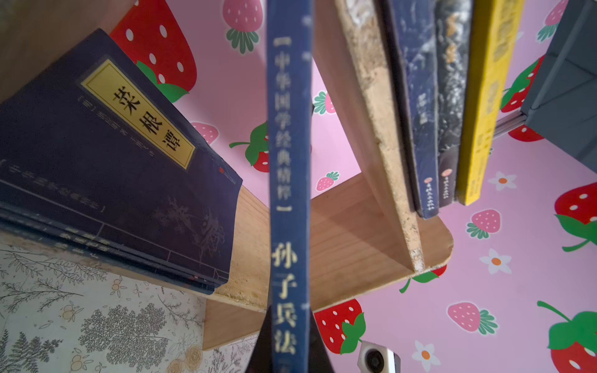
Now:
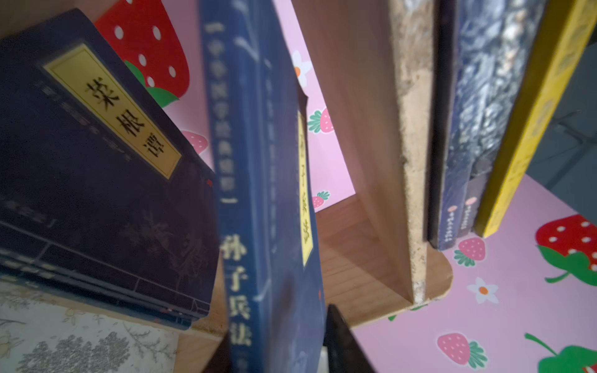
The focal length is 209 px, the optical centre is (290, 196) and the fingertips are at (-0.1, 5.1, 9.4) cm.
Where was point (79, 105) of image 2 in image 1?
[110, 112]
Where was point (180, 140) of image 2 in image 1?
[193, 134]
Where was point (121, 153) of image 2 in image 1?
[146, 150]
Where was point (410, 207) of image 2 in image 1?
[392, 181]
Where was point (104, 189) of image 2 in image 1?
[137, 181]
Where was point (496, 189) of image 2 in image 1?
[467, 161]
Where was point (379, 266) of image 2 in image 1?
[383, 240]
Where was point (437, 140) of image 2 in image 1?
[403, 123]
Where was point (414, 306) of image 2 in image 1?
[415, 274]
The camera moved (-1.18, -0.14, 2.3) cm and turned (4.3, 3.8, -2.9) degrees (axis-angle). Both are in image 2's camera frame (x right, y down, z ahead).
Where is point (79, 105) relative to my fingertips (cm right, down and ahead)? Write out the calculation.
Match in image 1: (110, 112)
Lens distortion: small
With the camera's turn undone = (110, 112) rotated by (-4.3, -3.8, 2.9) degrees = (95, 116)
Shift in x = 95 - 79 = 16 px
Pixels from centre = 95 - 290 = -195 px
Depth = (focal length * move right - pixels from centre * move ahead) / shift = (209 * (-1.18) - (-195) * 2.3) / 16 = (-246.62 - (-448.5)) / 16 = 201.88 / 16 = 12.6 cm
Right of the camera: about -12.6 cm
Down from the camera: about -5.2 cm
From the fingertips = (right, down, depth) - fingertips = (-12.6, -5.2, 12.6) - (-0.1, 5.1, 9.4) = (-12.5, -10.3, 3.2) cm
Is that point where the fingertips would close? no
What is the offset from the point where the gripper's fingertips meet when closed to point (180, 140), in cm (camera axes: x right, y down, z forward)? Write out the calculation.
Match in image 1: (193, 134)
Lens distortion: small
With the camera's turn undone = (193, 134) rotated by (-4.3, -3.8, 2.9) degrees = (181, 144)
Shift in y = 144 - 140 = 4 px, too small to triangulate
Estimated depth: about 20.5 cm
Right of the camera: about -10.7 cm
Down from the camera: about -5.1 cm
From the fingertips = (right, down, depth) - fingertips = (-10.7, -5.1, 20.5) - (-0.1, 5.1, 9.4) = (-10.6, -10.2, 11.1) cm
Is that point where the fingertips would close? no
